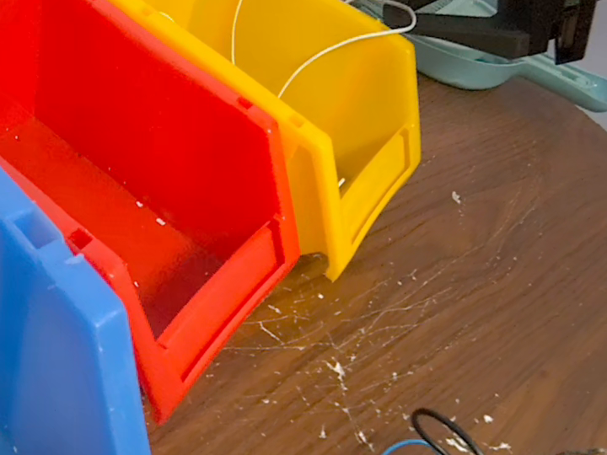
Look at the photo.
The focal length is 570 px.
farther target (the surface at (538, 320), the surface at (353, 191)): The surface at (538, 320)
closest to lens, the surface at (56, 147) or the surface at (132, 409): The surface at (132, 409)
the surface at (518, 453) range from camera: 33.1 cm
